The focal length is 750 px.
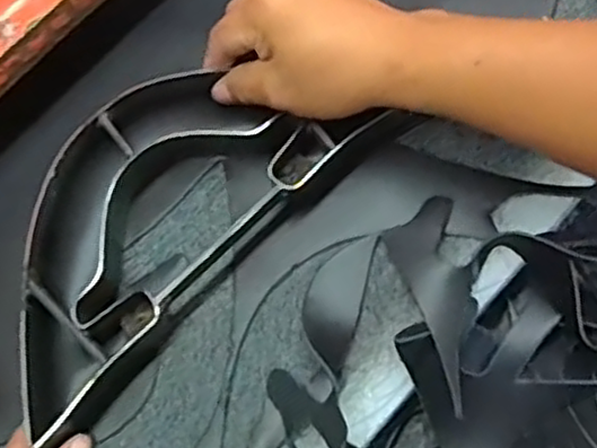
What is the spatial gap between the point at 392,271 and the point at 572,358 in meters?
0.110

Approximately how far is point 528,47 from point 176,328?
0.238 m

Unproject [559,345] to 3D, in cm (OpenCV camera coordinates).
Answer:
(14.4, 6.8, 41.5)

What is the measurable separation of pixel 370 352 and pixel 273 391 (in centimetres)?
5.5

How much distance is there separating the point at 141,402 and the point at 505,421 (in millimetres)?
195

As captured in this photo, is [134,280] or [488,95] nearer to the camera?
[488,95]

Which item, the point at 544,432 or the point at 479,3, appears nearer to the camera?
the point at 544,432

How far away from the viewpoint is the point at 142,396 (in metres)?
0.412

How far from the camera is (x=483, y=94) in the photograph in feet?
1.154

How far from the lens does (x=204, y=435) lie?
15.76 inches

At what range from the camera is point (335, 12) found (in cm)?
36.8

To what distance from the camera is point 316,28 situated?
14.46 inches

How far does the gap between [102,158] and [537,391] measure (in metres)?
0.281

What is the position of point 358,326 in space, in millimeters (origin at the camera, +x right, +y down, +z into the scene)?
(32, 55, 408)

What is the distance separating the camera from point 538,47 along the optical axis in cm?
33.9

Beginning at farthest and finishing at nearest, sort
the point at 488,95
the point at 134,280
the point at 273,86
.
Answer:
the point at 134,280, the point at 273,86, the point at 488,95

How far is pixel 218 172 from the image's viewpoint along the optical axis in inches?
17.53

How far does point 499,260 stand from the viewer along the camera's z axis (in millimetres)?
410

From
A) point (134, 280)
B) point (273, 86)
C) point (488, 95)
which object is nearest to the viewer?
point (488, 95)

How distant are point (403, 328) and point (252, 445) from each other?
100 millimetres

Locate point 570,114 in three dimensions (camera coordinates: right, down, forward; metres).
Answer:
(0.124, -0.050, 0.338)

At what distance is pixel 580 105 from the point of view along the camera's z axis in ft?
1.097

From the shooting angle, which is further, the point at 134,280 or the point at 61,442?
the point at 134,280
